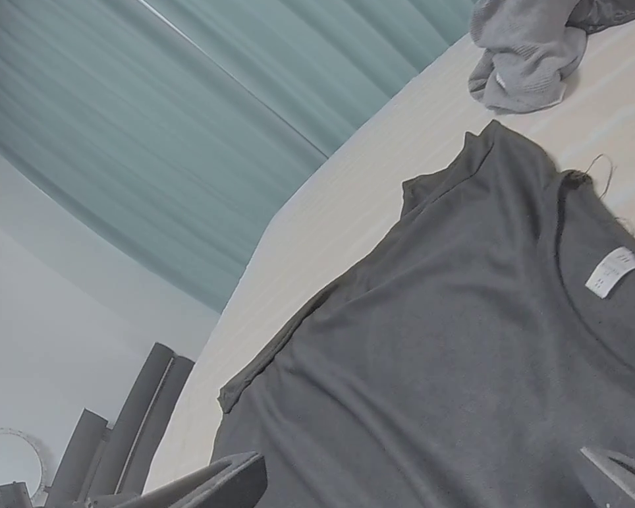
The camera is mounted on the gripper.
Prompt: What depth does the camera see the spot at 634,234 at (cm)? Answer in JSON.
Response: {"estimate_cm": 14.3}

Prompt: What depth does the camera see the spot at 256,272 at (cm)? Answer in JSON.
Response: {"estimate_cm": 110.8}

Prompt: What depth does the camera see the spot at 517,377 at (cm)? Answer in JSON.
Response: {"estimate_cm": 15.8}

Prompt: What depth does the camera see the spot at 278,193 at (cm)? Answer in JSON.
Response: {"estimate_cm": 195.2}

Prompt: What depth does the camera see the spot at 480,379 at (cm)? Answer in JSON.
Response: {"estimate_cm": 18.0}

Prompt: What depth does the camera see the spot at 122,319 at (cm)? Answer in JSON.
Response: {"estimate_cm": 231.2}

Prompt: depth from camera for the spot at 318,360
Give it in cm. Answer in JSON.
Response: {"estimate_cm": 37.0}

